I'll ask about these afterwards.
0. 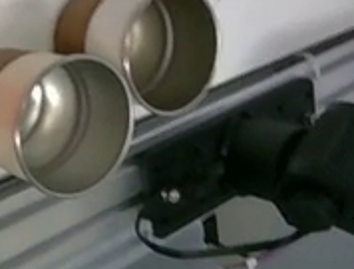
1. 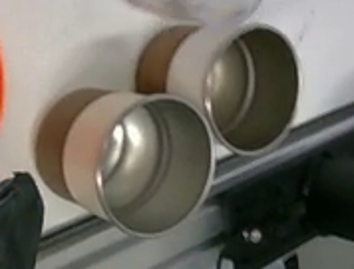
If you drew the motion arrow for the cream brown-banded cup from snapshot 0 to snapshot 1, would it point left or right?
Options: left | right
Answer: right
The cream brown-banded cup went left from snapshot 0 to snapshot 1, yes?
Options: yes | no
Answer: no
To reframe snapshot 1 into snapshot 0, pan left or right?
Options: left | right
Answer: right
